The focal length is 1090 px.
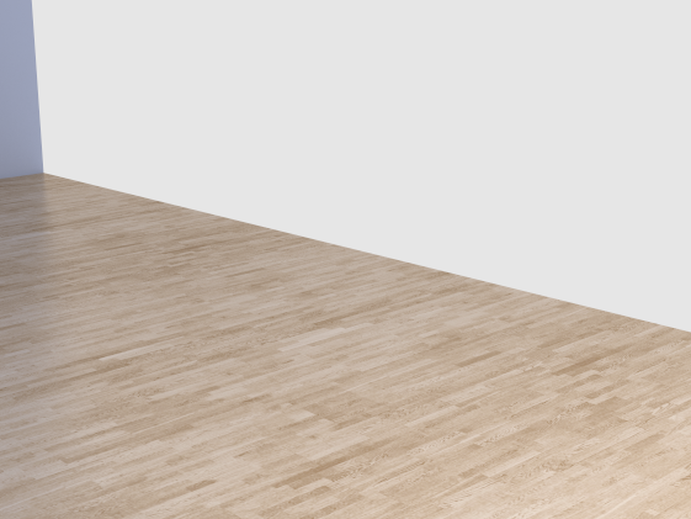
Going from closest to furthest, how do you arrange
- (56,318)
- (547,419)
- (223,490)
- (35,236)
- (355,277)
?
1. (223,490)
2. (547,419)
3. (56,318)
4. (355,277)
5. (35,236)

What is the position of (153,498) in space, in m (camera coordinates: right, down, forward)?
(-0.45, 0.55, 2.57)

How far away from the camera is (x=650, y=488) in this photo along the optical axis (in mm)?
2584

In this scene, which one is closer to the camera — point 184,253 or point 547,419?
point 547,419

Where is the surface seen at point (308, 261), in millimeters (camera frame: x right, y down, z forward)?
(-159, 9, 4692)

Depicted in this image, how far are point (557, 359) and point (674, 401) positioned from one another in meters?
0.44

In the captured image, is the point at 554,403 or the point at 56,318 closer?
the point at 554,403

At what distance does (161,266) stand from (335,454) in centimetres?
206

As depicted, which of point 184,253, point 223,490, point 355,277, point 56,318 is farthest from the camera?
point 184,253

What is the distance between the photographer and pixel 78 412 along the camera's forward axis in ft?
10.1

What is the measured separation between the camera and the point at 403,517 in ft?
8.10

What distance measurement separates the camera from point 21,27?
22.3ft

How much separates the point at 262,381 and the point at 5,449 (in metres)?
0.79

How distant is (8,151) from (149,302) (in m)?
3.19

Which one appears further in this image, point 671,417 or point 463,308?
point 463,308

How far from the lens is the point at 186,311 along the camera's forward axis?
4016 millimetres

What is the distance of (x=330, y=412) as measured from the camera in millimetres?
3063

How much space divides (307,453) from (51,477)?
0.63 meters

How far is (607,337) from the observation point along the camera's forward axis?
3657mm

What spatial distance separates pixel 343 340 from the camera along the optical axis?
12.0ft

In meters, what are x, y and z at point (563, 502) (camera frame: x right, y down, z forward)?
(0.50, 0.55, 2.53)

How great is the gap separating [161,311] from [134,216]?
176cm

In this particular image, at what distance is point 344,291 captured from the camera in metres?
4.24
